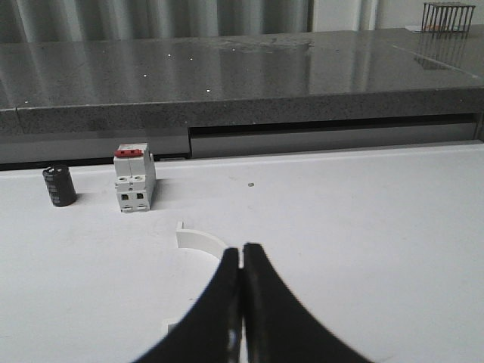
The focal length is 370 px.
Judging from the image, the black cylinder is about 5.1 centimetres long.
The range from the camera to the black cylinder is 44.6 centimetres.
